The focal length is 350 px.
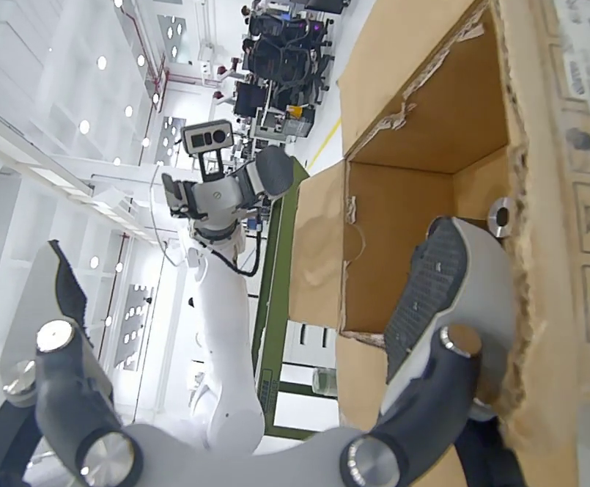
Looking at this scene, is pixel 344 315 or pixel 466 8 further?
pixel 344 315

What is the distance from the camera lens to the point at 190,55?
7067 mm

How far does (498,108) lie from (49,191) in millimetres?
6690

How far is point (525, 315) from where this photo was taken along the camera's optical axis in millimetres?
86

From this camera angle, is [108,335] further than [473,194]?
Yes

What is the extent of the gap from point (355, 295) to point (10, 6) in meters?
5.737

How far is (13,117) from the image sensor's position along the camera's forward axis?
415.2 centimetres

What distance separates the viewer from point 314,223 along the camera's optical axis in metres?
0.542

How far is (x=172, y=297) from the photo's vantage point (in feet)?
23.191

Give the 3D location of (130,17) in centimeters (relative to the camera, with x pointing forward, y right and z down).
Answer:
(636.8, -333.3, -457.1)

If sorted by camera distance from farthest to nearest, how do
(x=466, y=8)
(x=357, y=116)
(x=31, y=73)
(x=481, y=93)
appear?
1. (x=31, y=73)
2. (x=357, y=116)
3. (x=481, y=93)
4. (x=466, y=8)

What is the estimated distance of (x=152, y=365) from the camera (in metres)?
6.794

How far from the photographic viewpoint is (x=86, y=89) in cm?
560.0

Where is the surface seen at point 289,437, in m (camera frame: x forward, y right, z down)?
(0.903, -0.018, 0.492)

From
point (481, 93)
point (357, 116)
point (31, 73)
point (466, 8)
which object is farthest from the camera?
point (31, 73)

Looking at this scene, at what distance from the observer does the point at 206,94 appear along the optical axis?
23.591ft

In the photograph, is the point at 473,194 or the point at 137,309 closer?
the point at 473,194

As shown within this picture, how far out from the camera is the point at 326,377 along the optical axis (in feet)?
3.824

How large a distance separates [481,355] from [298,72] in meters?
4.769

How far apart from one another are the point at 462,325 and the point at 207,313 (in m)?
0.501

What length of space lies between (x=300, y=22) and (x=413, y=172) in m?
4.376

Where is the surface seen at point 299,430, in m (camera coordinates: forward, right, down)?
(0.916, 0.006, 0.481)

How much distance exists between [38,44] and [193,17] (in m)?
3.379
